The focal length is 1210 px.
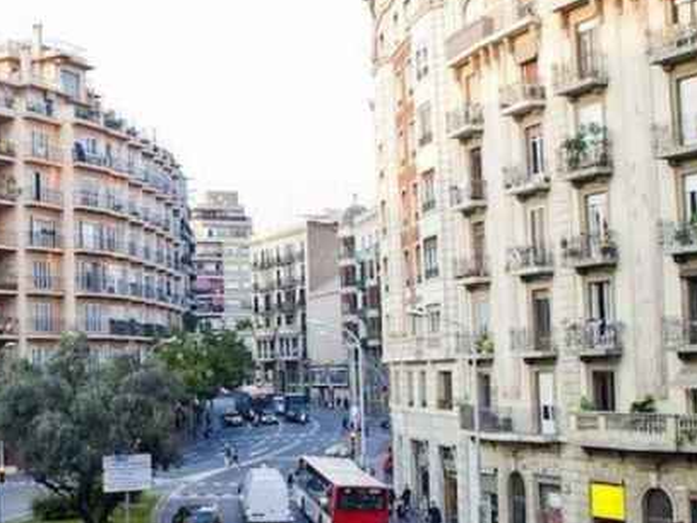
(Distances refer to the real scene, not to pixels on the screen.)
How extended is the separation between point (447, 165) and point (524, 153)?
643cm

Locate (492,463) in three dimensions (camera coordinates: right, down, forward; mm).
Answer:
(5846, 8355, 50873)

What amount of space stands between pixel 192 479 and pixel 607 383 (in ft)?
132

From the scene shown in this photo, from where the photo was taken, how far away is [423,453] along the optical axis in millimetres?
62883

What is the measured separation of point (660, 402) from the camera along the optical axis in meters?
42.0

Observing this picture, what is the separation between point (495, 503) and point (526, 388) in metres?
5.58

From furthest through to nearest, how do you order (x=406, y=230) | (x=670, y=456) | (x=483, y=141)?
(x=406, y=230)
(x=483, y=141)
(x=670, y=456)

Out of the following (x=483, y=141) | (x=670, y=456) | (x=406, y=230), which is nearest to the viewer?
(x=670, y=456)

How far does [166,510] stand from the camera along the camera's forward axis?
204 ft

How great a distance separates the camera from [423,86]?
2300 inches

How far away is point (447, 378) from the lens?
58.3 meters

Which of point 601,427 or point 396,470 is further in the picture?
point 396,470

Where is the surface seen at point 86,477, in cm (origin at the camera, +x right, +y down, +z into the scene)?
(-1134, 937, 5141)

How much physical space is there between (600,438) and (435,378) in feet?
53.9

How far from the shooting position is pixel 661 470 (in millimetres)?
41713

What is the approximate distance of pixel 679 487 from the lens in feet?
135

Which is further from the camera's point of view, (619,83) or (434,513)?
(434,513)

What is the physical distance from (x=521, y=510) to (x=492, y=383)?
535cm

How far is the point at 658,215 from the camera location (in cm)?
4219

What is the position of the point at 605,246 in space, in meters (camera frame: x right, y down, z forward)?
(8.77, -0.50, 43.45)

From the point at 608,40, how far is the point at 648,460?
47.6 ft

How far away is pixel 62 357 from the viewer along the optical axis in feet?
180

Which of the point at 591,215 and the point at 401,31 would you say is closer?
the point at 591,215
